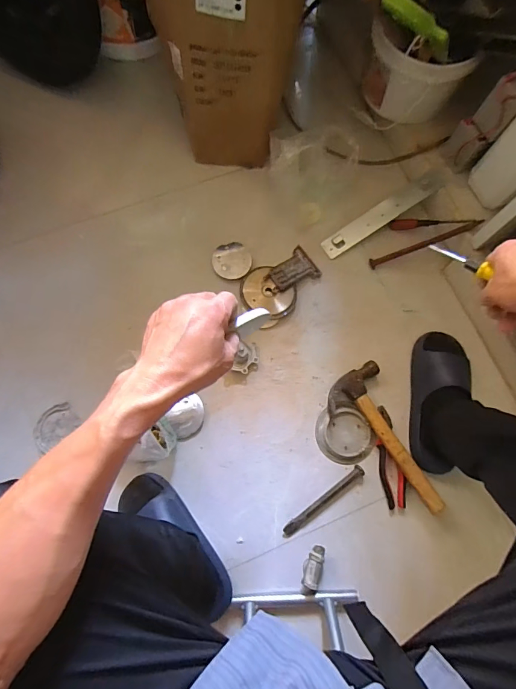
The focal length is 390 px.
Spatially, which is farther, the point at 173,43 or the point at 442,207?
the point at 442,207

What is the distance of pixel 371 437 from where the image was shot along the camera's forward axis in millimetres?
776

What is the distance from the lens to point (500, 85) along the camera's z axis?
693 millimetres

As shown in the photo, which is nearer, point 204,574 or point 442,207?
point 204,574

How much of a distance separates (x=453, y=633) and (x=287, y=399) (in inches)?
18.68

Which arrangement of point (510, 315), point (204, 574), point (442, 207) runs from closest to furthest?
point (510, 315)
point (204, 574)
point (442, 207)

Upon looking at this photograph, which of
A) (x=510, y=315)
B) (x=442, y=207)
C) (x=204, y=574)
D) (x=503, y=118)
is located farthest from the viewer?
(x=442, y=207)

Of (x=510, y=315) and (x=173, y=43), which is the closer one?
(x=510, y=315)

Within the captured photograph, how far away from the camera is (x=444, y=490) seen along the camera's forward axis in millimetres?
727

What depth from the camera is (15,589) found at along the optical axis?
25.7cm

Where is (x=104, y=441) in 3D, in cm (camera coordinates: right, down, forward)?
(-12.0, 7.6, 30.1)

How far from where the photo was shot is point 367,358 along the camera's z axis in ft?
2.710

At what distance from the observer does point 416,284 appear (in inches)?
34.01

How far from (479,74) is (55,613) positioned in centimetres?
113.1

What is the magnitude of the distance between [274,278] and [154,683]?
2.172 ft

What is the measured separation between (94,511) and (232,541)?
0.493 meters

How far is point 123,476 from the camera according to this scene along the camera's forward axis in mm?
732

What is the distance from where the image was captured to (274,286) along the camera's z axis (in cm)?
84.0

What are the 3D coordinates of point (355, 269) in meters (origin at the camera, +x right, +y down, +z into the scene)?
(0.222, -0.169, 0.875)

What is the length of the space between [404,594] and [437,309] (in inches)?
22.40

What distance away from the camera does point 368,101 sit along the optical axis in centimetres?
88.9

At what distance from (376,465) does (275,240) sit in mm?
523

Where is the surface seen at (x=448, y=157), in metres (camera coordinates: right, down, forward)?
(0.415, -0.407, 0.839)
